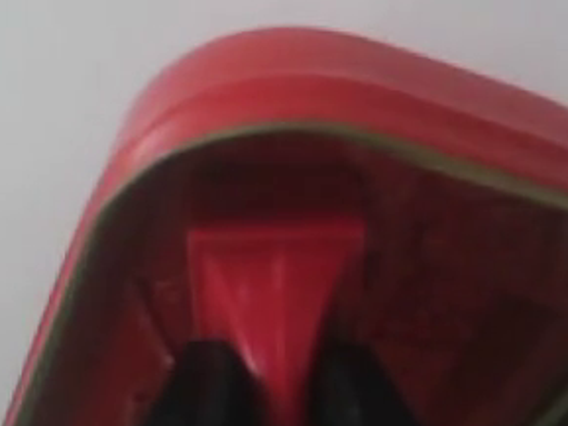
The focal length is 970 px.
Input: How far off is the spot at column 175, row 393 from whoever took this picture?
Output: About 104 mm
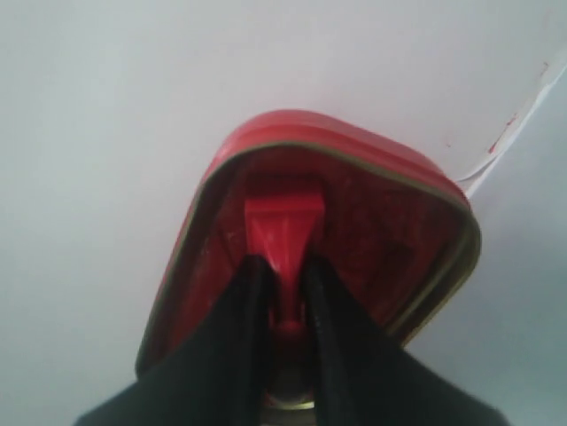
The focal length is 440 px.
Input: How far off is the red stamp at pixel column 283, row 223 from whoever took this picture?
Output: About 111 mm
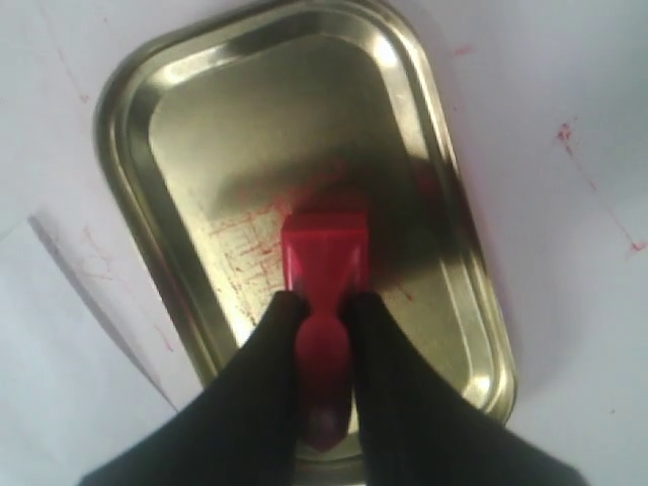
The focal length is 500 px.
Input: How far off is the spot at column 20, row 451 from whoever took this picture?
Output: About 163 mm
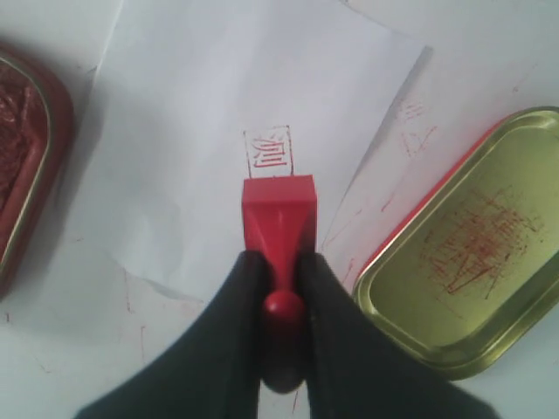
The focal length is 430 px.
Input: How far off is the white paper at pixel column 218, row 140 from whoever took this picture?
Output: About 186 mm
